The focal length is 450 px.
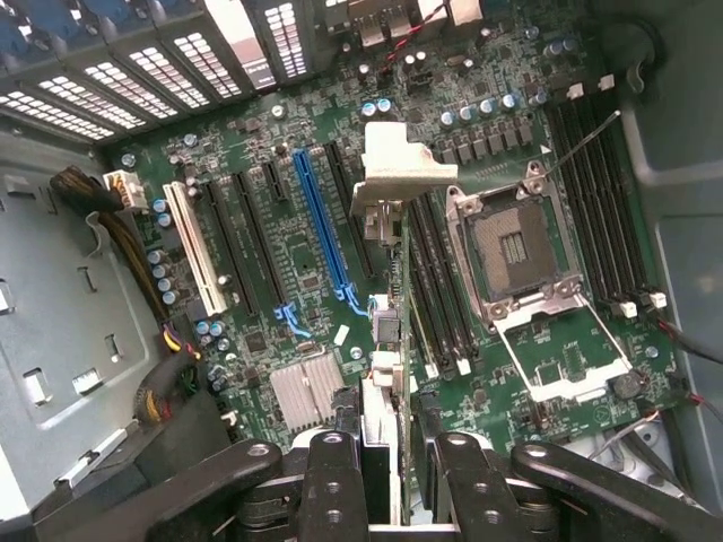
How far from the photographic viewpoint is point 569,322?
0.990 ft

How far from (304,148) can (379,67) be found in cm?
7.0

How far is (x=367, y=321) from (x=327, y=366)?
40 mm

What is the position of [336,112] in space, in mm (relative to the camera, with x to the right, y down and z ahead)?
(-15, -105, 283)

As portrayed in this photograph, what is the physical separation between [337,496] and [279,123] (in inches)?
9.73

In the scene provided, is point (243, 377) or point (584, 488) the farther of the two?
point (243, 377)

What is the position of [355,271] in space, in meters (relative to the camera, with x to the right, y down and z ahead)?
(-0.003, -0.003, 0.292)

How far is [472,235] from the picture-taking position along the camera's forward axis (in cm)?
29.1

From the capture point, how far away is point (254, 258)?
0.946ft

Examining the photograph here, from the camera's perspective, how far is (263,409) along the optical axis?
0.982 ft

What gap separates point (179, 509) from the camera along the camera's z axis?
0.269 ft

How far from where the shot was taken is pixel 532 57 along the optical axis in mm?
284

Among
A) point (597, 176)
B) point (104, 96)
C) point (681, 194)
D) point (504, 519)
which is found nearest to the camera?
point (504, 519)

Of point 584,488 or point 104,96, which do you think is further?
point 104,96

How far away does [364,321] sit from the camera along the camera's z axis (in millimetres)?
296

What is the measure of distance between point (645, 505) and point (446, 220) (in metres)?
0.22

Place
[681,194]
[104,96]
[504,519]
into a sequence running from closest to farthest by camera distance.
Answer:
[504,519]
[104,96]
[681,194]

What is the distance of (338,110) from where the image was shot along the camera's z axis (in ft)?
0.93

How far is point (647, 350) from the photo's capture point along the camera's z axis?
11.96 inches

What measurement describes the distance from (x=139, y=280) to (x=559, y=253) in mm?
274

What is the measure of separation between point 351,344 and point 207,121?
17.2 centimetres

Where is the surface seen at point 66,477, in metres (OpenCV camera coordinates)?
(-0.115, 0.079, 0.172)

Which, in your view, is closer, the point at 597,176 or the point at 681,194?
the point at 681,194
